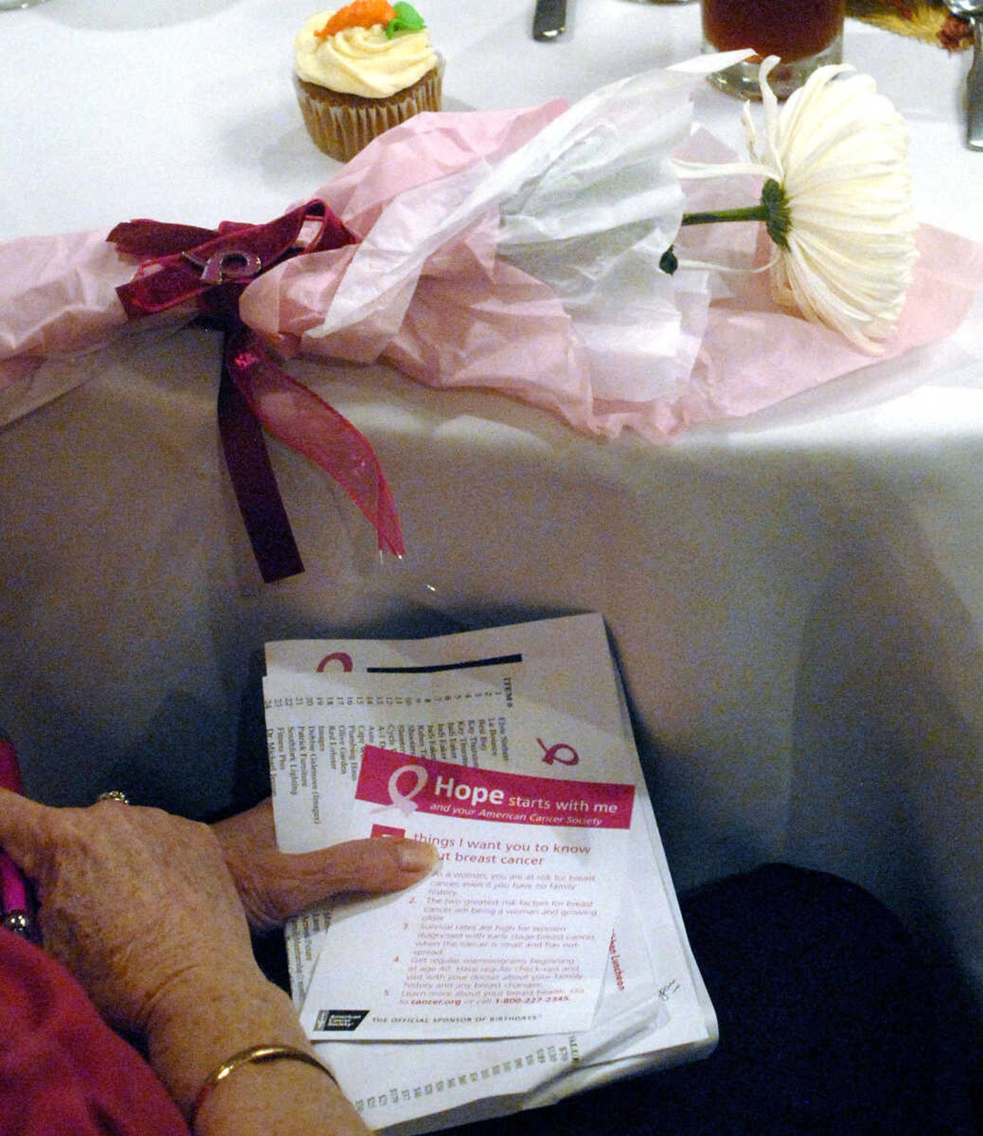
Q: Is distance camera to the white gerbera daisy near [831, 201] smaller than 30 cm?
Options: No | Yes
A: No
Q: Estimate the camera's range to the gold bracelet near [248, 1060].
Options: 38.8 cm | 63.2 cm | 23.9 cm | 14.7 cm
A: 63.2 cm
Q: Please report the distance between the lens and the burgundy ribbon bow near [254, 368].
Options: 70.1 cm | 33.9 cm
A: 70.1 cm
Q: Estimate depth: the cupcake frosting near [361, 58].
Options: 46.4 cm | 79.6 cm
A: 79.6 cm
